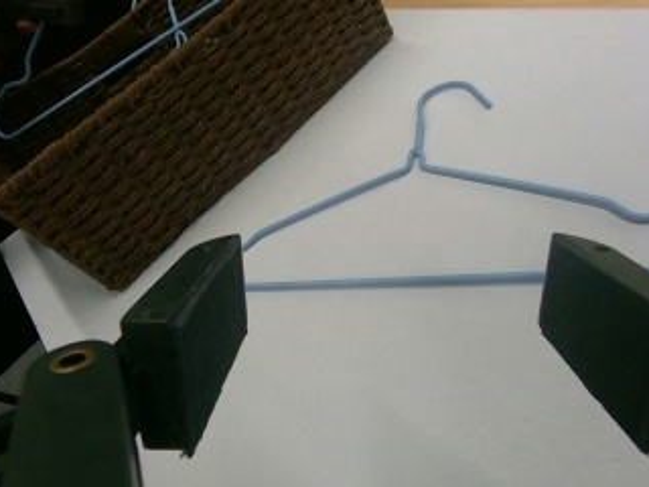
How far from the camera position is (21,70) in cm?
48.7

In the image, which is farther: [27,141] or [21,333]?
[21,333]

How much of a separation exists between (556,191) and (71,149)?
32.9cm

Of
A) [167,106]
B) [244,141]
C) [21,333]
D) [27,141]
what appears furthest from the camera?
[21,333]

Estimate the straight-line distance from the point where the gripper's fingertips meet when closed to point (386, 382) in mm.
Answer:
144

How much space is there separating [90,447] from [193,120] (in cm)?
34.7

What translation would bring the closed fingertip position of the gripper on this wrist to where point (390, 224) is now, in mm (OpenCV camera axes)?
(30, -20, 194)

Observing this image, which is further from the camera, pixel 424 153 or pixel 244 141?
pixel 244 141

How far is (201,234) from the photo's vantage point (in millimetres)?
390

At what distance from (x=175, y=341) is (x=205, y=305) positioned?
1.2 centimetres

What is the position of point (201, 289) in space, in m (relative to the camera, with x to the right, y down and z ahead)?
(-0.022, 0.008, 0.080)

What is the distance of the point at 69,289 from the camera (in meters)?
0.420

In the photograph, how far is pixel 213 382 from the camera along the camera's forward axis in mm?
83

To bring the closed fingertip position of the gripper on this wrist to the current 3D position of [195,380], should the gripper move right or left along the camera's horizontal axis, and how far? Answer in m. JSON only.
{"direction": "left", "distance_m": 0.037}

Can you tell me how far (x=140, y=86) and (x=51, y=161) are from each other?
3.22 inches

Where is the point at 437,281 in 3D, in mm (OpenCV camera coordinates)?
(68, 23, 261)

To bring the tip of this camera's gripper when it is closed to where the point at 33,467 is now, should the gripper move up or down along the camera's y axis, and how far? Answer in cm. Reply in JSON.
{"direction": "down", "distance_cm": 1.8}

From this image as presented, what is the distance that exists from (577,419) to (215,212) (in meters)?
0.316

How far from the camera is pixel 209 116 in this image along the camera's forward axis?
37.5 cm

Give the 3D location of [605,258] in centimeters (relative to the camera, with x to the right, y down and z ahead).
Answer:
(5.5, 0.3, 8.2)

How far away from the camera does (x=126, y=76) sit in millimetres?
554

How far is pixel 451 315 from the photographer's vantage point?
9.59 inches

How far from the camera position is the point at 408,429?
0.217m

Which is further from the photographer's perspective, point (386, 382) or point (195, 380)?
point (386, 382)

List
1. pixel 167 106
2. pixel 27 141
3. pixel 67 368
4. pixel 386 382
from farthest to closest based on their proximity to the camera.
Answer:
pixel 27 141
pixel 167 106
pixel 386 382
pixel 67 368

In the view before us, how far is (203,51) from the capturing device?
351 mm
